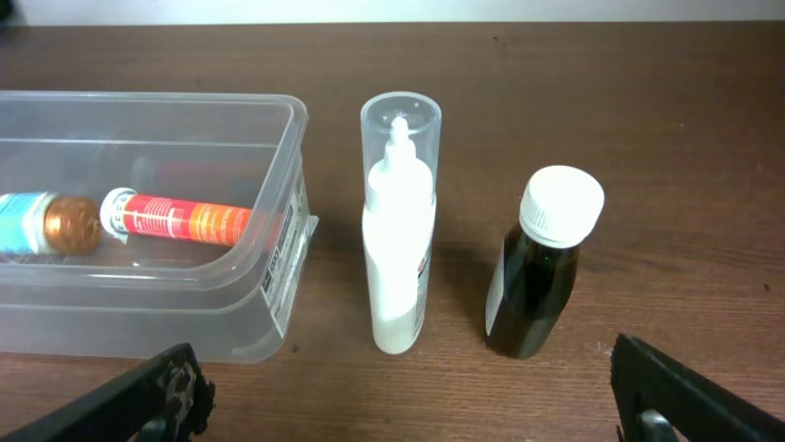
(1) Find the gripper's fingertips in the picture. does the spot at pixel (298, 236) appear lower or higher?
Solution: higher
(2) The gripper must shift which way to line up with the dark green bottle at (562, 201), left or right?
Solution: right
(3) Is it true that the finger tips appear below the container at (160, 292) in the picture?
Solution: yes
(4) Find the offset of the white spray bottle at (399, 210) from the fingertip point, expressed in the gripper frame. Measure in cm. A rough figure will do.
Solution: right by 0, up by 1 and forward by 7
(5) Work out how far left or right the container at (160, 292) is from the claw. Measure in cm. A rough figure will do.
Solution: left by 9
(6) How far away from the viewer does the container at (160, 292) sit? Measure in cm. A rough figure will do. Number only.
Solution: 16
